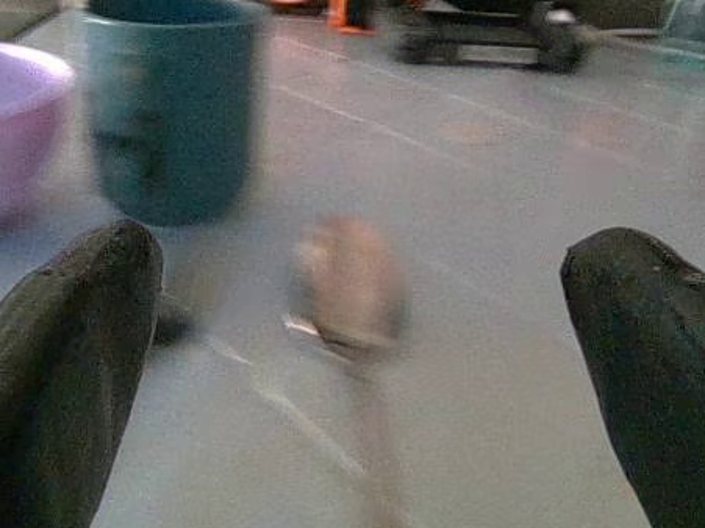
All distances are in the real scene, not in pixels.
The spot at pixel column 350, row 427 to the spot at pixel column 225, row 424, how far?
roughly 3.7cm
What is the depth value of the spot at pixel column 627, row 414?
Approximately 8.7cm.
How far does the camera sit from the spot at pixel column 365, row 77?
52.1cm or so.
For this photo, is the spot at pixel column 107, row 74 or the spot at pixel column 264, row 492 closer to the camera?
The spot at pixel column 264, row 492, by the look of it.
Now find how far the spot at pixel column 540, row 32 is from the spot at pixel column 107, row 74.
approx 48.5cm
